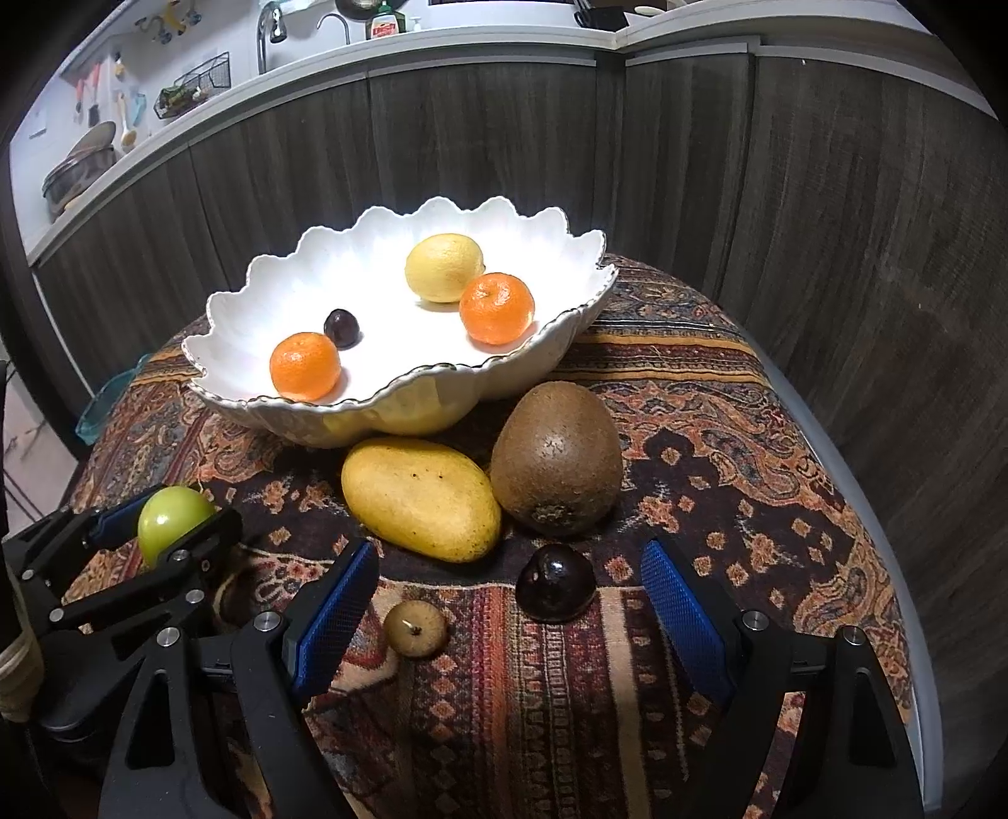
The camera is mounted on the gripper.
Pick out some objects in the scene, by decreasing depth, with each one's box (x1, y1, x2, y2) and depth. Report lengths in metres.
- yellow lemon: [405, 233, 485, 303]; 0.254 m
- dark red cherry: [324, 309, 360, 350]; 0.248 m
- yellow mango: [341, 437, 501, 563]; 0.144 m
- brown kiwi: [490, 381, 622, 536]; 0.134 m
- white scalloped bowl: [182, 197, 617, 447]; 0.130 m
- small brown round fruit: [383, 600, 449, 659]; 0.118 m

